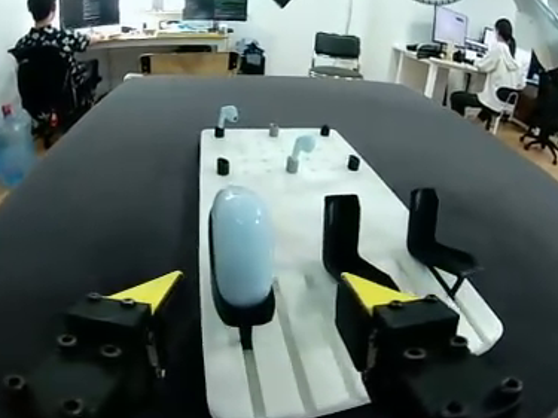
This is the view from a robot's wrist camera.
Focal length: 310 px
Find the depth of the spot at column 222, row 84.
around 56 centimeters

What's the distance from my viewpoint to the spot at column 247, row 70?
around 231 centimeters

Can you tell how far the spot at column 494, row 284 is from the camera?
around 18 centimeters

How far is the spot at column 247, row 70 located from the spot at column 222, row 84?
around 195 centimeters

What's the distance to the spot at column 494, row 125 from the camera position?
around 222 centimeters

